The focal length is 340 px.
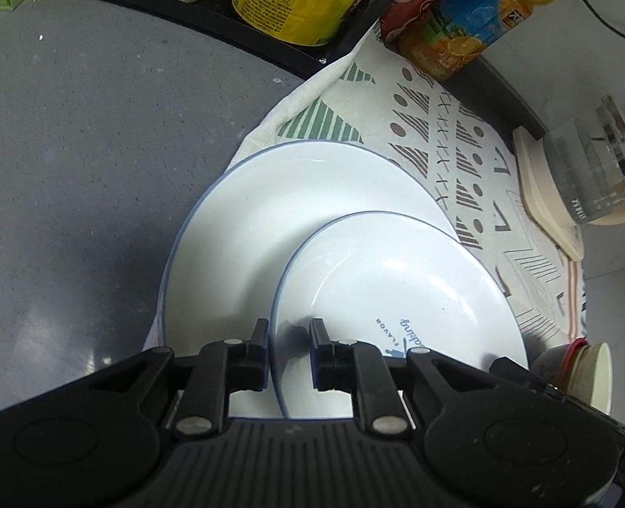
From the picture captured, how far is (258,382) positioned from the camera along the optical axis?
0.332ft

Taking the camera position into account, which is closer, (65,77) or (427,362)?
(427,362)

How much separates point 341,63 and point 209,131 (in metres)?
0.108

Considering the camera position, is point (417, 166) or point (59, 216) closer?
point (59, 216)

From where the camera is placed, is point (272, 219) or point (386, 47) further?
point (386, 47)

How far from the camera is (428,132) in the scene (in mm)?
305

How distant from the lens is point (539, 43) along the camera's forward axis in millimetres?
307

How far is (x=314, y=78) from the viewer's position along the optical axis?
212 mm

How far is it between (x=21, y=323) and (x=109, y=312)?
2.19 inches

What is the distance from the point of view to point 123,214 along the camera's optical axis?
168 mm

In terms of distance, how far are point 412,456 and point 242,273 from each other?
0.120 meters

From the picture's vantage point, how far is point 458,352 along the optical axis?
0.626ft

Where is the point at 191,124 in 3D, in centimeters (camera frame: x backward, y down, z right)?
(-19.9, -8.6, -7.9)

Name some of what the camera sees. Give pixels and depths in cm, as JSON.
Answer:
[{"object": "grey counter", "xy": [71, 163], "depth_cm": 15.7}, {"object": "patterned cloth", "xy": [444, 145], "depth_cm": 31.6}, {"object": "large white plate", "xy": [278, 217], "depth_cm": 17.0}, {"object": "smaller white plate", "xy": [386, 280], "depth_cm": 18.8}]

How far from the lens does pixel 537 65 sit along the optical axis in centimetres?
34.1

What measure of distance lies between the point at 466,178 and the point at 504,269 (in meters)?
0.105

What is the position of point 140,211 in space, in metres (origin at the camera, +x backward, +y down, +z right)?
(-0.173, -0.024, -0.098)

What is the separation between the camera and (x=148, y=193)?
177 millimetres
